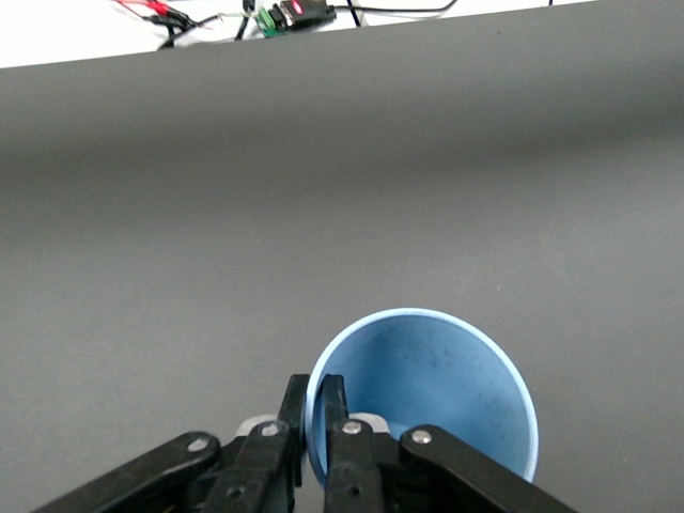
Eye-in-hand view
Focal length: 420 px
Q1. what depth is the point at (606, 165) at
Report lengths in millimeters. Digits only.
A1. 431

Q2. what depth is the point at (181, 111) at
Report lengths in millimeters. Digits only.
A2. 401

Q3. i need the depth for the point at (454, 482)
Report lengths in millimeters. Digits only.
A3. 95

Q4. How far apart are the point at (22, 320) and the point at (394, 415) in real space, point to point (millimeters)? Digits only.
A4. 296

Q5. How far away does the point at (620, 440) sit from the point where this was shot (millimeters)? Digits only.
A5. 330

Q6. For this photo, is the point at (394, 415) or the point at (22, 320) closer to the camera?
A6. point at (394, 415)

